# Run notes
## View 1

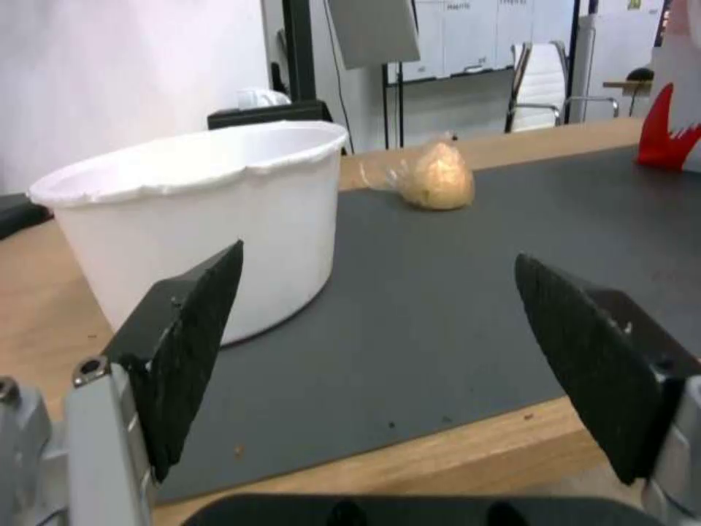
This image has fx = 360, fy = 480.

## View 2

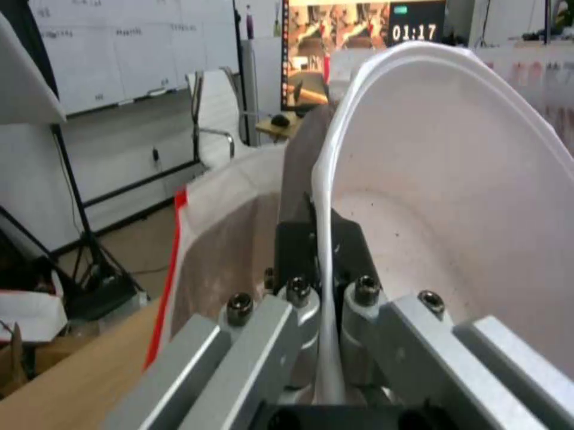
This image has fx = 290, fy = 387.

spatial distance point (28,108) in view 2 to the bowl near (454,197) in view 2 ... 154.2 cm
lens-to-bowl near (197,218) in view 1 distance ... 20.5 cm
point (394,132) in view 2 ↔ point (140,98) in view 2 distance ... 260.2 cm
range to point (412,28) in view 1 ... 165.9 cm
